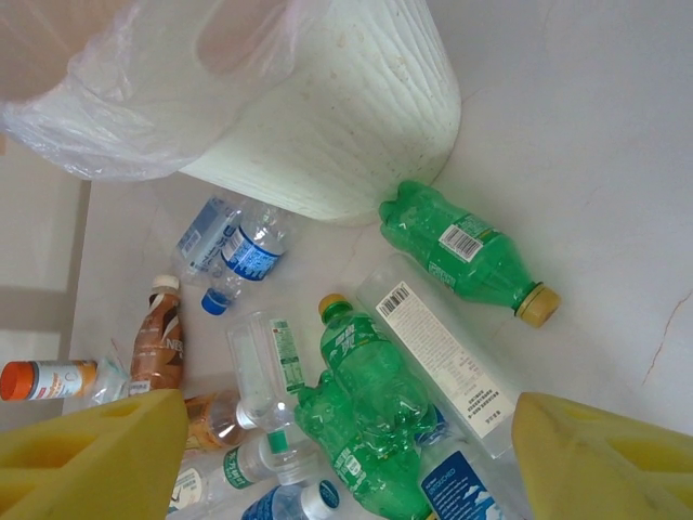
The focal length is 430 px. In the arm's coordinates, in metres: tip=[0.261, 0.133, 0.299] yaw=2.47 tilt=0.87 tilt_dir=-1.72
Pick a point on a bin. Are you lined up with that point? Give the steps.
Bin: pixel (347, 118)
Where the gripper would land, going straight down: (537, 384)
Offset right in the picture: about -0.075 m
Offset up in the picture: about 0.169 m
Picture right, in the arm's axes = (cos(yaw), sin(yaw)) = (cos(2.47), sin(2.47)) = (-0.783, 0.622)
Picture up, in the arm's axes = (-sin(yaw), cos(yaw)) = (-0.622, -0.783)
Move = offset right * picture right + offset up * picture up = -0.075 * (-0.783, 0.622) + 0.169 * (-0.622, -0.783) = (-0.046, -0.179) m
New position = tip + move = (0.261, 0.133) + (-0.046, -0.179) = (0.215, -0.046) m
Distance to move = sqrt((-0.046)^2 + (-0.179)^2) = 0.185 m
Lined up (within 0.02 m)? 0.185 >= 0.02, so no
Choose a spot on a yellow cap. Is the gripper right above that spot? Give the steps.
Yellow cap: pixel (538, 306)
Where the gripper would land, going straight down: (537, 384)
Offset right in the picture: about 0.013 m
Offset up in the picture: about 0.055 m
Picture right, in the arm's axes = (cos(yaw), sin(yaw)) = (cos(2.47), sin(2.47)) = (-0.783, 0.622)
Picture up, in the arm's axes = (-sin(yaw), cos(yaw)) = (-0.622, -0.783)
Move = offset right * picture right + offset up * picture up = 0.013 * (-0.783, 0.622) + 0.055 * (-0.622, -0.783) = (-0.044, -0.035) m
New position = tip + move = (0.261, 0.133) + (-0.044, -0.035) = (0.217, 0.098) m
Distance to move = sqrt((-0.044)^2 + (-0.035)^2) = 0.056 m
Lined up (within 0.02 m)? 0.056 >= 0.02, so no
